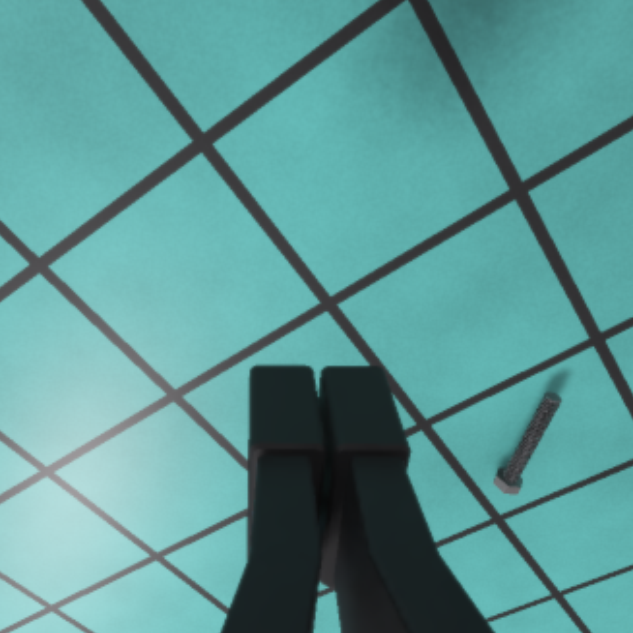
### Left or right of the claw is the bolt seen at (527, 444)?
The bolt seen at (527, 444)? right.

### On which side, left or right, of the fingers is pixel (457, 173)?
right

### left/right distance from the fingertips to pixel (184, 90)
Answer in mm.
21 millimetres left.

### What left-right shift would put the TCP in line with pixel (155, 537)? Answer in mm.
Looks like 37 millimetres left.

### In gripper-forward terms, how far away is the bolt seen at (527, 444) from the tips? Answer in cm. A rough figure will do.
Looks like 4 centimetres.

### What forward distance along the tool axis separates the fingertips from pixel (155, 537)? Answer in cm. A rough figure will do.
5 centimetres in the pointing direction.

